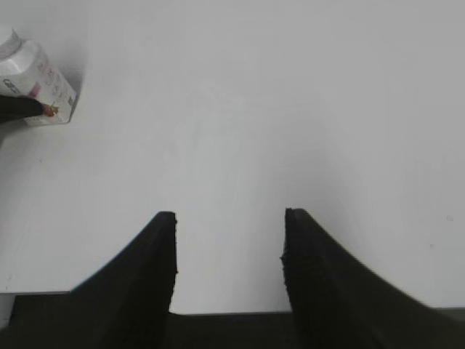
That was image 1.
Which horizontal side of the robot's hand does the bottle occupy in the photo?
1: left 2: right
1
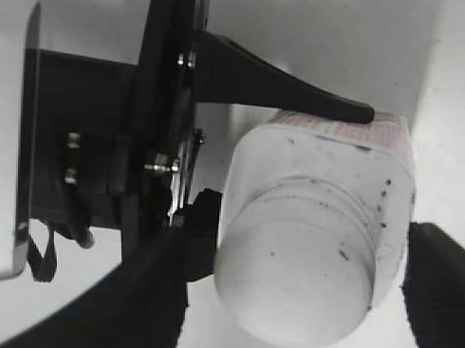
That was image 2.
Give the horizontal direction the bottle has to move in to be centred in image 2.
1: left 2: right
1
